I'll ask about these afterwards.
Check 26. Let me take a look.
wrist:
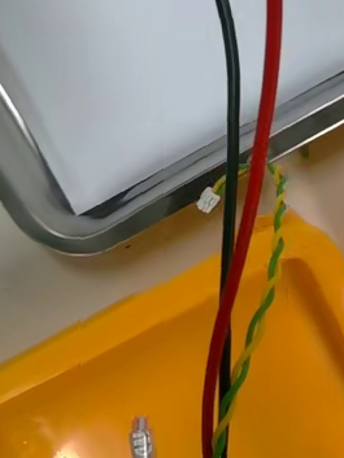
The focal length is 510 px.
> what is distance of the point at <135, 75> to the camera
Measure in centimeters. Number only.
27.4
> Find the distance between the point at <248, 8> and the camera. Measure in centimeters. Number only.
26.0
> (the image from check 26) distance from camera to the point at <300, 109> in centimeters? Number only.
25.1
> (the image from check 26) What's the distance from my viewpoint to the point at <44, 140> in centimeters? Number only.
28.7
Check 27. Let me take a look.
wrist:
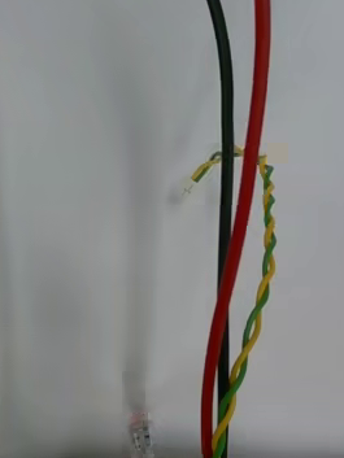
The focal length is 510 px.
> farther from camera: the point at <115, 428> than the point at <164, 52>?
Yes
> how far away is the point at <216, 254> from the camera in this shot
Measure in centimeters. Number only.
15.3
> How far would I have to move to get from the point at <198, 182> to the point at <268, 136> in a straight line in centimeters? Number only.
2.3
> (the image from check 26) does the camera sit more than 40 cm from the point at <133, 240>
No
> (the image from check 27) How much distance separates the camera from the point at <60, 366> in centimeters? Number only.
16.8
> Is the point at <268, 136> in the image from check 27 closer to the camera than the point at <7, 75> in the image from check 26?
Yes
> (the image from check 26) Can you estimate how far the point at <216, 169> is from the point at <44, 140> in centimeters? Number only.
9.6
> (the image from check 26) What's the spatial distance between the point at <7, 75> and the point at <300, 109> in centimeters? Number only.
15.2
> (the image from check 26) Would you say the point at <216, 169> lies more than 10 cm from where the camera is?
Yes
